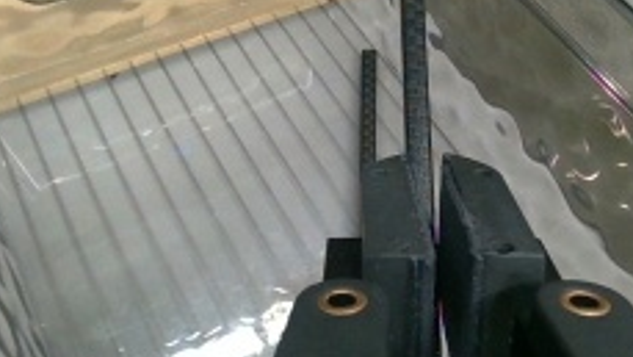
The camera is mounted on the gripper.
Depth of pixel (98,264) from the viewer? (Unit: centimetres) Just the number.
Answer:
19.4
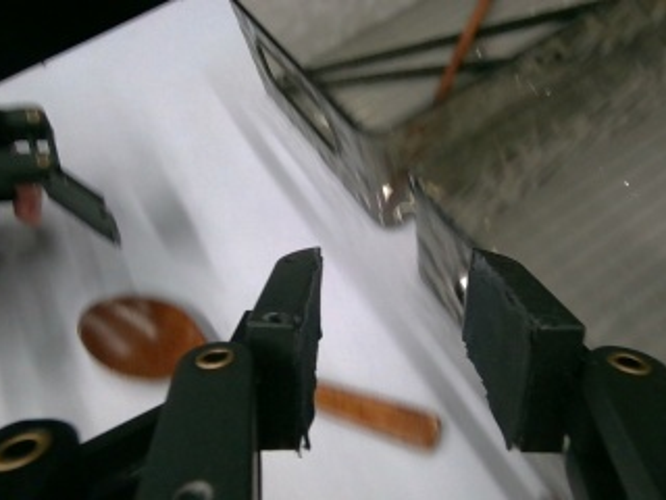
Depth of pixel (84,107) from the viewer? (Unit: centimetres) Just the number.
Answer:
34.9
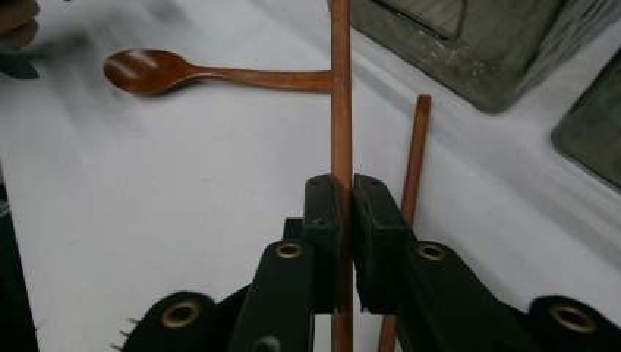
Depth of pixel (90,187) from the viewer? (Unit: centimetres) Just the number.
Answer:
20.9
